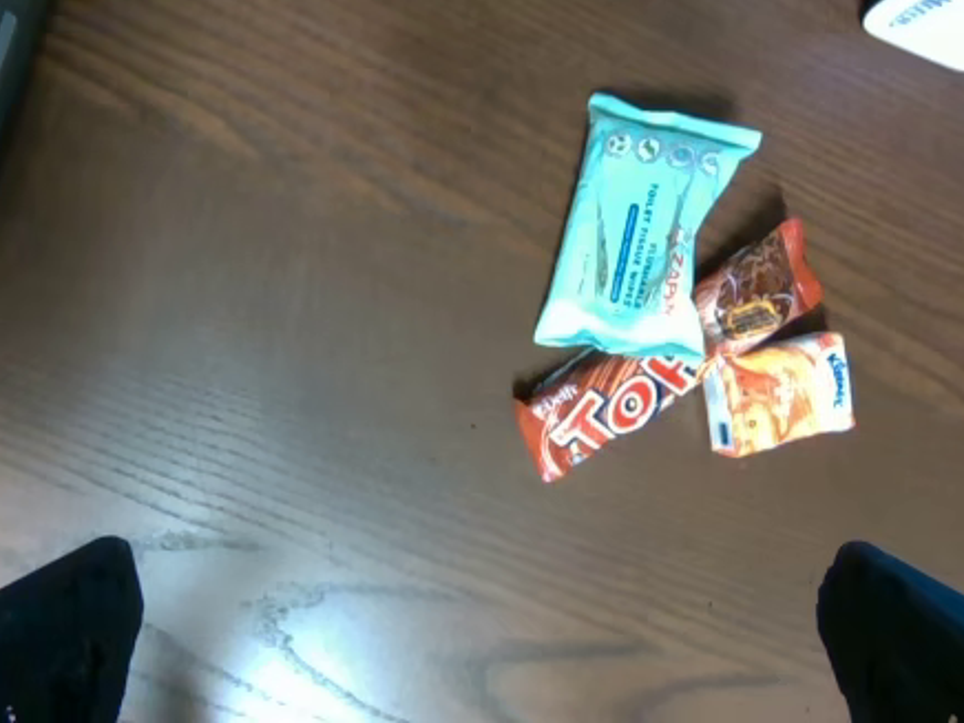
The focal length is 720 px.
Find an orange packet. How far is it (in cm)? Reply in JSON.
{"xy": [777, 388], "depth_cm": 37.1}
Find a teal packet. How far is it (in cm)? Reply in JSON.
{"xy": [664, 158], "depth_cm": 34.5}
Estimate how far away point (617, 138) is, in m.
0.350
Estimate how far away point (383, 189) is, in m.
0.360
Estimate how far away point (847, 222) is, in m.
0.406
